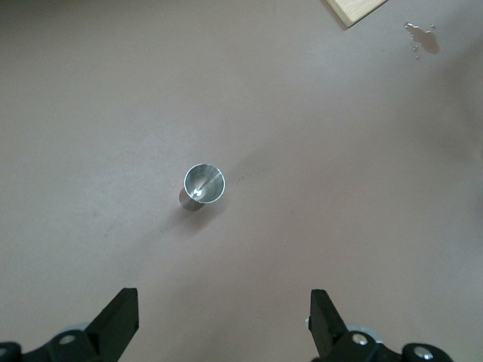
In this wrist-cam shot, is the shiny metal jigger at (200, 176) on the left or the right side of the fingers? left
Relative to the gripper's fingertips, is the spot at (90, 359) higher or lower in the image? lower
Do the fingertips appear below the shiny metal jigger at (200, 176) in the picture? yes
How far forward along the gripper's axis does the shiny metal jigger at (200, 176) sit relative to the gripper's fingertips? 206 mm
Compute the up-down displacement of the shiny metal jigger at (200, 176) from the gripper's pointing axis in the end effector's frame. up by 54 mm
